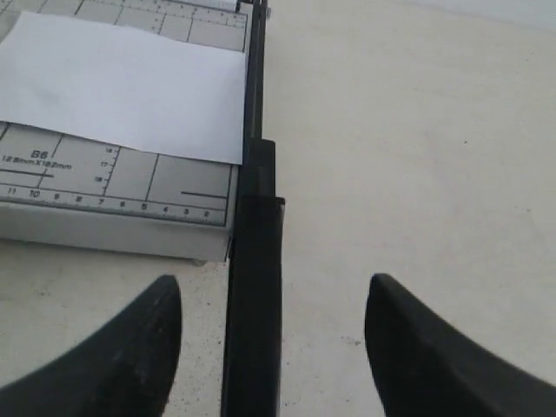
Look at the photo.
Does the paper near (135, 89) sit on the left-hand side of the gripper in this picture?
Yes.
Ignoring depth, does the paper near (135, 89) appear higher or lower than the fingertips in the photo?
Higher.
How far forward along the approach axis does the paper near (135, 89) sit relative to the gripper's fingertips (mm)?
166 mm.
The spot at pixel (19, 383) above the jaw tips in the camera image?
No.
